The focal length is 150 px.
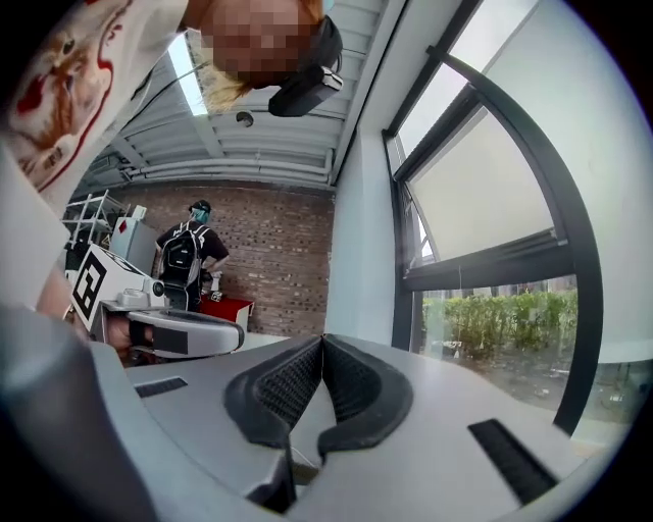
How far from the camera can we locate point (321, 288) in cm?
200.0

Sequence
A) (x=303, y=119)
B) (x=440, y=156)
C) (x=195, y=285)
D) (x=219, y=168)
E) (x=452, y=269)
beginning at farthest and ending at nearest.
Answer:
(x=219, y=168)
(x=303, y=119)
(x=195, y=285)
(x=440, y=156)
(x=452, y=269)

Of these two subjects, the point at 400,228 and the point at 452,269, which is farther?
the point at 400,228

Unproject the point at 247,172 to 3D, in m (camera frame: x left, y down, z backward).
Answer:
(1.190, -1.274, -1.894)

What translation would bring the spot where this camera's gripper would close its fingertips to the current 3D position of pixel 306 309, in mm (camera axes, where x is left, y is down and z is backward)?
(291, 573, -1808)

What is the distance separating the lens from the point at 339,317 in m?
1.306

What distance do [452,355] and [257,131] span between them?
288.5 centimetres

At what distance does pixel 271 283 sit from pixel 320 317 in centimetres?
76.7

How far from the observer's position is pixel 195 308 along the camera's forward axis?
1.007 metres

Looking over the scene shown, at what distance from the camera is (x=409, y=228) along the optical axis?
961 mm

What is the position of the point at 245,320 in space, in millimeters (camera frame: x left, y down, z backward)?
(973, 691, -1582)

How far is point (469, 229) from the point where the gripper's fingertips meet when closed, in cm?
81.5

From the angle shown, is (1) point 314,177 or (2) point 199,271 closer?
(2) point 199,271

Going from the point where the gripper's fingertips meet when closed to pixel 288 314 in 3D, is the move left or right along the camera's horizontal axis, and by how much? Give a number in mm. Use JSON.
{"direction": "left", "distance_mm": 521}

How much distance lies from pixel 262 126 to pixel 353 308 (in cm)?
235.3

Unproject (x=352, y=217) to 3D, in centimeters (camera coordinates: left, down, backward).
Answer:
(-19.2, -36.6, -126.8)

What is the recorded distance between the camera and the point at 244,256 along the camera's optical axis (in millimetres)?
1888

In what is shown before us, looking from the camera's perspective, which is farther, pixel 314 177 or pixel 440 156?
pixel 314 177

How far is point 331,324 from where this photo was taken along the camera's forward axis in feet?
5.215

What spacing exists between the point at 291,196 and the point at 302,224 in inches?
19.74

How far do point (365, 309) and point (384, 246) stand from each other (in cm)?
42.9

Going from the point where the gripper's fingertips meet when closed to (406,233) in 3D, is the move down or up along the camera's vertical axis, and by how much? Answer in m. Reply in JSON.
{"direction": "up", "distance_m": 0.232}

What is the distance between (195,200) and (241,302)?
180.9cm

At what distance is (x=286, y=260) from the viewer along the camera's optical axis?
6.516 ft

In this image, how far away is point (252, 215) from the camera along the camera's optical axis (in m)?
2.009

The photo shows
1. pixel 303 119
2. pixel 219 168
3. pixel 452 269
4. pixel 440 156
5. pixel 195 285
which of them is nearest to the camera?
pixel 452 269

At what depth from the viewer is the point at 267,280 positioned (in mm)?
1890
